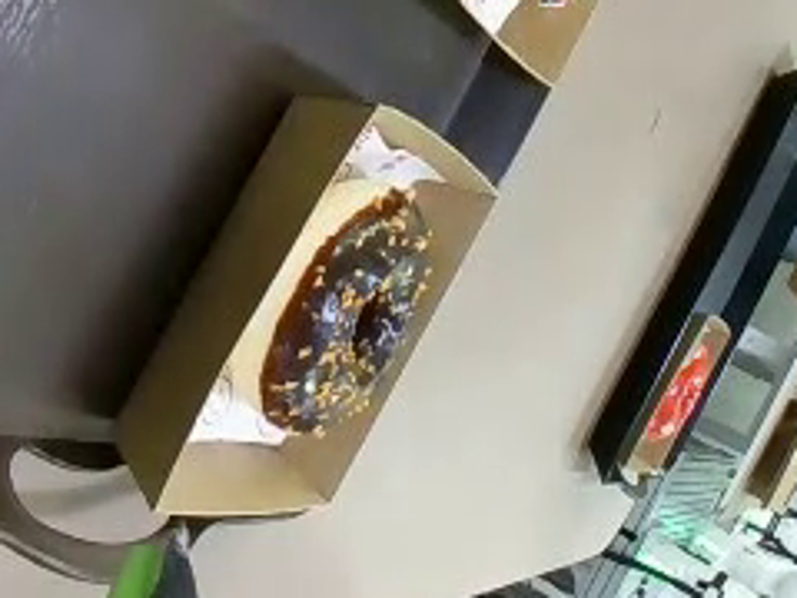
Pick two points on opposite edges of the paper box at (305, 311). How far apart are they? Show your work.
Actual span ≈ 15.0 cm
Edges: (195, 515), (410, 121)
Span in the image = √((410 - 195)² + (515 - 121)²) = 449 px
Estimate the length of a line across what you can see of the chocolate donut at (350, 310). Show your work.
Actual span ≈ 9.2 cm
Edges: (285, 426), (414, 197)
Span in the image = √((414 - 285)² + (426 - 197)²) = 263 px
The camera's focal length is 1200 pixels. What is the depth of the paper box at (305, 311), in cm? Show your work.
Distance from the camera = focal length · actual span / span in the image = 1200 · 15.0 / 449 = 40.1 cm
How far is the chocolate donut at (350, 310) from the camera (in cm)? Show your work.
Distance from the camera = focal length · actual span / span in the image = 1200 · 9.2 / 263 = 42.0 cm
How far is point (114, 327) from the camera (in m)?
0.343
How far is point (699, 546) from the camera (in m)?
2.880
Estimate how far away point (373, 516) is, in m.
0.600
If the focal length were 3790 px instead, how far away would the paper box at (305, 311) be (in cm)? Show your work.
Distance from the camera = focal length · actual span / span in the image = 3790 · 15.0 / 449 = 126.6 cm
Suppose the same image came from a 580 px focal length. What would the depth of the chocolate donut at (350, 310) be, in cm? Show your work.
Distance from the camera = focal length · actual span / span in the image = 580 · 9.2 / 263 = 20.3 cm
